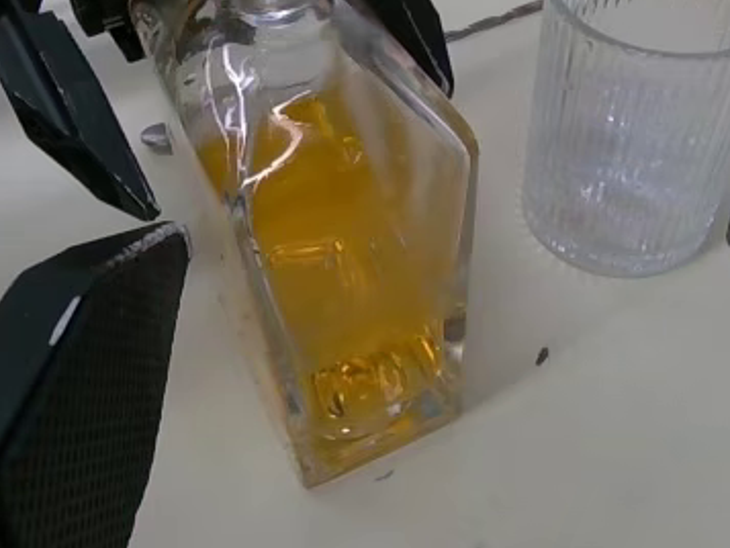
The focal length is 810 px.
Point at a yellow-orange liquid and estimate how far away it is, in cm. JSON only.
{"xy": [332, 189], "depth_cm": 16.1}
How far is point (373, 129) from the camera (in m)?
0.16
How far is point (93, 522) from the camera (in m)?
0.07
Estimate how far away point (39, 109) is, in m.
0.17
